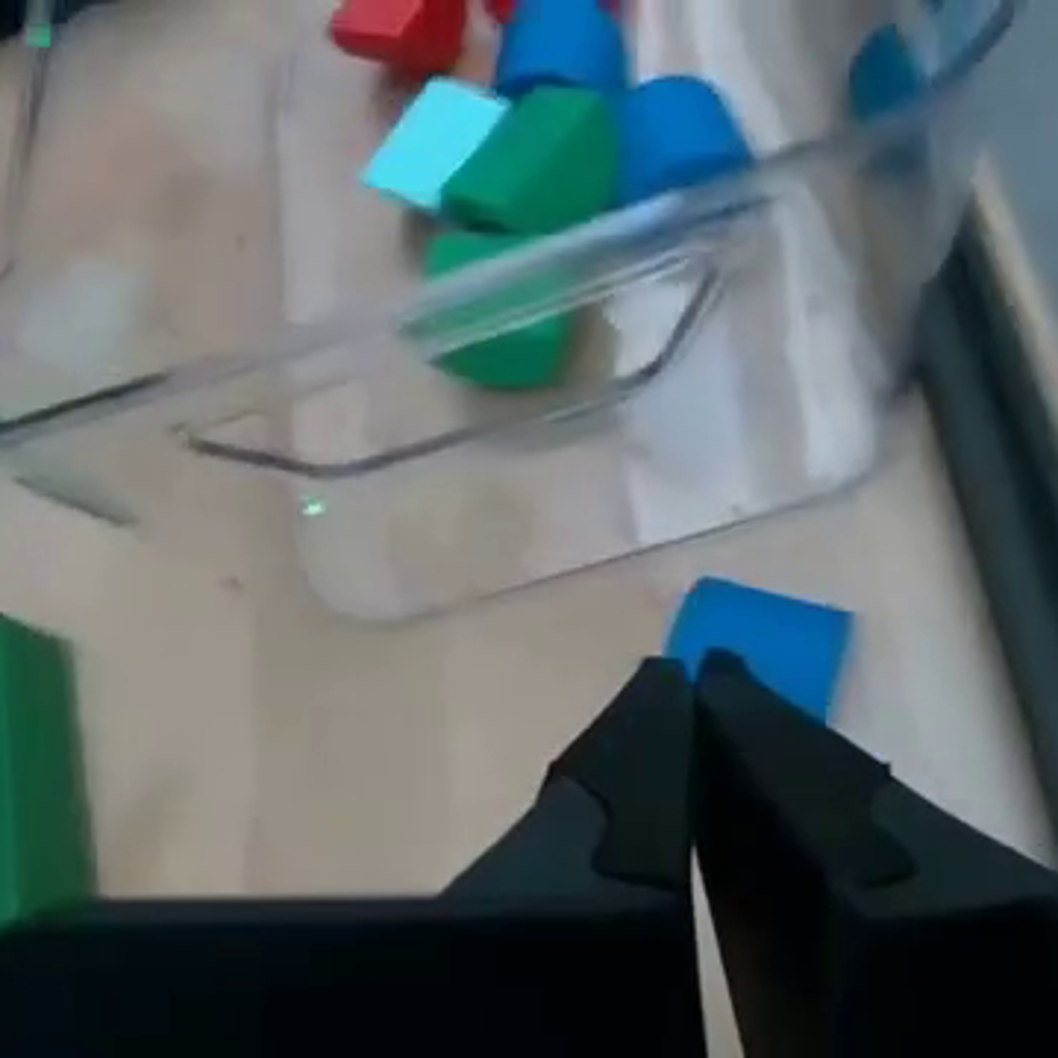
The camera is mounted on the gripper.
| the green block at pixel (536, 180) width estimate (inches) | 1.4 |
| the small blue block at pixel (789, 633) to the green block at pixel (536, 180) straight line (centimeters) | 12.3 |
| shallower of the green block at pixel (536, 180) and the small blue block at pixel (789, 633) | small blue block |
